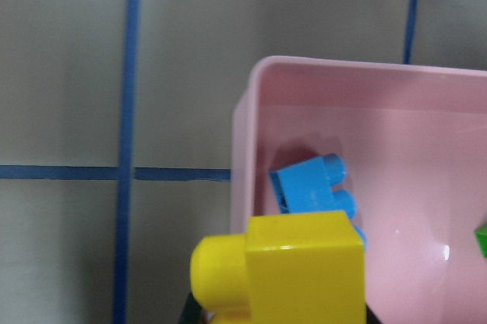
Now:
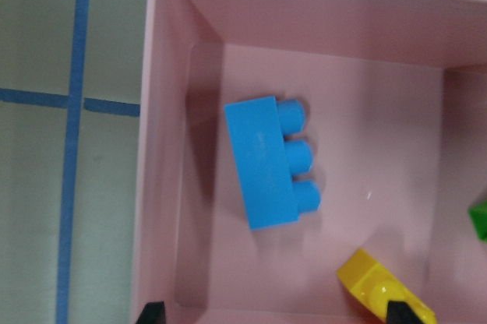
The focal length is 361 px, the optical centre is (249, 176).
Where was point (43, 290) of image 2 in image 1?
out of view
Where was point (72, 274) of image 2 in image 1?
out of view
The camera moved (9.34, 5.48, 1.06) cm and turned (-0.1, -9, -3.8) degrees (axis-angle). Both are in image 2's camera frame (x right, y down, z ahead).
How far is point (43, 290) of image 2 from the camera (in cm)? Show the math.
Match in image 1: out of view, so can't triangulate
Depth by eye ≈ 32.2 cm
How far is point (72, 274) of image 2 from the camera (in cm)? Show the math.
Match in image 1: out of view, so can't triangulate
Depth by eye ≈ 32.1 cm
